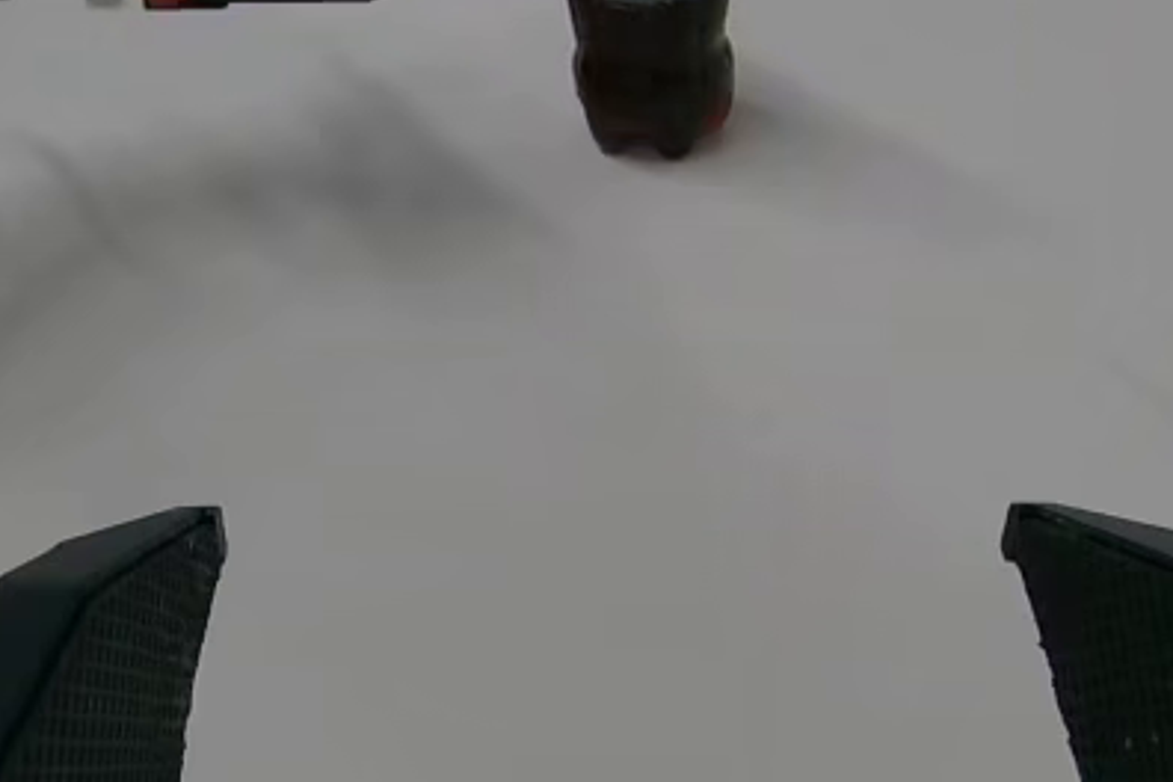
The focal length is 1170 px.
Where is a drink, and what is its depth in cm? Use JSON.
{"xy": [653, 66], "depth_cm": 40.4}
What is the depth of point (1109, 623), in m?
0.088
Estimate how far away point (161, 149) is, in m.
0.481
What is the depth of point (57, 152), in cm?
49.1
